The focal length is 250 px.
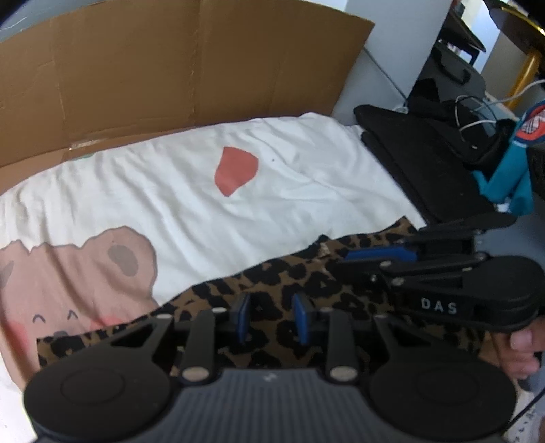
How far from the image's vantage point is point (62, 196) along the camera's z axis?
208mm

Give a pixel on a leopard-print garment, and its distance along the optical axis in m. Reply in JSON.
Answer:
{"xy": [289, 275], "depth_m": 0.177}

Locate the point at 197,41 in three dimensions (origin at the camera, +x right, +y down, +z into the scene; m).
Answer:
(-0.089, -0.245, 0.226)

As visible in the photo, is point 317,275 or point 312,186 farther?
point 312,186

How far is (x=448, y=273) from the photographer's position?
104mm

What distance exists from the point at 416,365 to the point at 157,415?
68mm

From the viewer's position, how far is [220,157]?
0.290 meters

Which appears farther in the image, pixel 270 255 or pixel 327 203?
pixel 327 203

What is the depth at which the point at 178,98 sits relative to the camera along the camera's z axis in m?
0.295

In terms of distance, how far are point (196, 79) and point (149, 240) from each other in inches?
8.94

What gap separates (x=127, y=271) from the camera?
189mm

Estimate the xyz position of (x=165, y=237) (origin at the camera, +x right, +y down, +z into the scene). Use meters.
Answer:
(-0.096, -0.004, 0.216)

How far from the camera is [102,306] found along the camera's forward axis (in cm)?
16.5

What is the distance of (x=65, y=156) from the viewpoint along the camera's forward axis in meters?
0.271

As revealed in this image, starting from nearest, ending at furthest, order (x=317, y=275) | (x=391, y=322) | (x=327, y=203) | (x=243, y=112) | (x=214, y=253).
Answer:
1. (x=391, y=322)
2. (x=317, y=275)
3. (x=214, y=253)
4. (x=327, y=203)
5. (x=243, y=112)

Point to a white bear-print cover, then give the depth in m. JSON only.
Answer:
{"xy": [170, 190], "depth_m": 0.247}

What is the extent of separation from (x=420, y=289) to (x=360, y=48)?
353mm

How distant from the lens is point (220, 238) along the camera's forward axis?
22.8 centimetres

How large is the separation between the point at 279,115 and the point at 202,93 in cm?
13.0
